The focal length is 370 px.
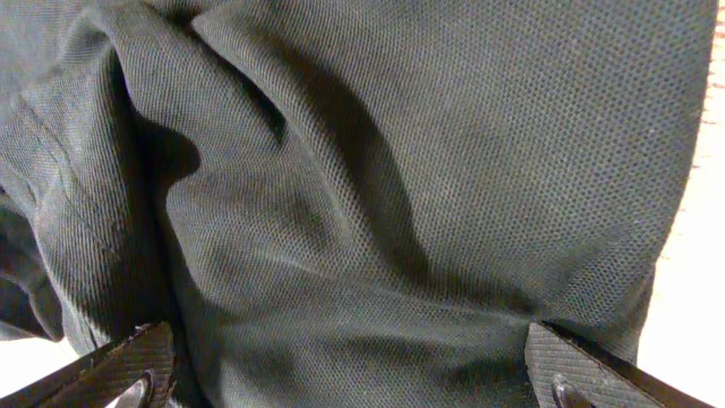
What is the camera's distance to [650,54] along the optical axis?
65 mm

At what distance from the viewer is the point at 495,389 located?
9.6 centimetres

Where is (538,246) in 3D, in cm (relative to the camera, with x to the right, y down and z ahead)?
(3.9, 0.9, 7.9)

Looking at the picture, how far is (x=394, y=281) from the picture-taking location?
89 mm

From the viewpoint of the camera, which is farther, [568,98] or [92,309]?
[92,309]

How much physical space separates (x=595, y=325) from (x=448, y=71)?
0.216 feet

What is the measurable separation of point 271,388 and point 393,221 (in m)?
0.065

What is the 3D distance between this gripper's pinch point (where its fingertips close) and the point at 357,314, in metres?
0.006

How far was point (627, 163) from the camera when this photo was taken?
70 millimetres

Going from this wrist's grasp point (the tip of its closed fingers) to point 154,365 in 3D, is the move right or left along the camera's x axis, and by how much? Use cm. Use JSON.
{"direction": "left", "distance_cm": 4.7}

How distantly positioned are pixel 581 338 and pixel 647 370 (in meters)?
0.028

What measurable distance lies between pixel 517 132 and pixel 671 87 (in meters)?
0.026

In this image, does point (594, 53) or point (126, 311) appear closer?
point (594, 53)

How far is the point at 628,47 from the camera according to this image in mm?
66

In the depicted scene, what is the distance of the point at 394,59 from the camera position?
8.7cm

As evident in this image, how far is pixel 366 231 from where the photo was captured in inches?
3.50

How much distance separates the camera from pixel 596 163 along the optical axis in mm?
72

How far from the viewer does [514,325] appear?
91 mm

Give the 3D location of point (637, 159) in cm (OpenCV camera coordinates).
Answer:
(5.3, -0.8, 6.9)

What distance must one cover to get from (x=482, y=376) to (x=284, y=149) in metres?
0.081

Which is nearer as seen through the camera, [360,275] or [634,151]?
[634,151]

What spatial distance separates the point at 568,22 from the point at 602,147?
0.025 meters

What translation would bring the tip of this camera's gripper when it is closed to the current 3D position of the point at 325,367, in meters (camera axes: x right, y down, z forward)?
(-0.009, 0.012, 0.009)

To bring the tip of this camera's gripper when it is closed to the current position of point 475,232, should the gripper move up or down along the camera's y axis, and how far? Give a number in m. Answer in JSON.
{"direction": "up", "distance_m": 0.028}

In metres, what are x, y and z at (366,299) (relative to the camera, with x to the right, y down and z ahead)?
(0.002, 0.025, 0.096)
